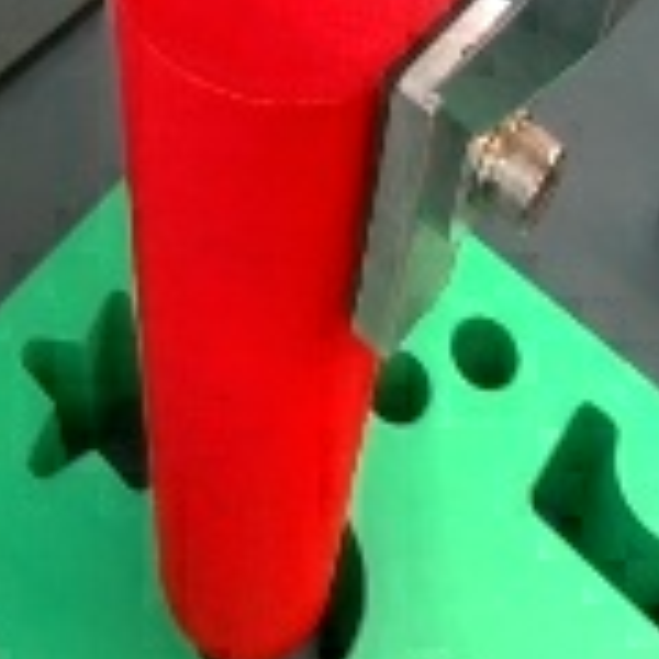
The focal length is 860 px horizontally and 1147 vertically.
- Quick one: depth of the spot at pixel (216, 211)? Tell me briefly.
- 0.123 metres.
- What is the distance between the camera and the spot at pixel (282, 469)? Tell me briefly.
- Close to 0.164 metres.
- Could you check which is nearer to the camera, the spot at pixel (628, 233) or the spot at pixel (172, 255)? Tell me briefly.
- Looks like the spot at pixel (172, 255).
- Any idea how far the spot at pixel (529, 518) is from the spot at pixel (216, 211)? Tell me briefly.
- It's about 0.167 metres.
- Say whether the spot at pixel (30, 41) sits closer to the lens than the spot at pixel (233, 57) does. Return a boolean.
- false
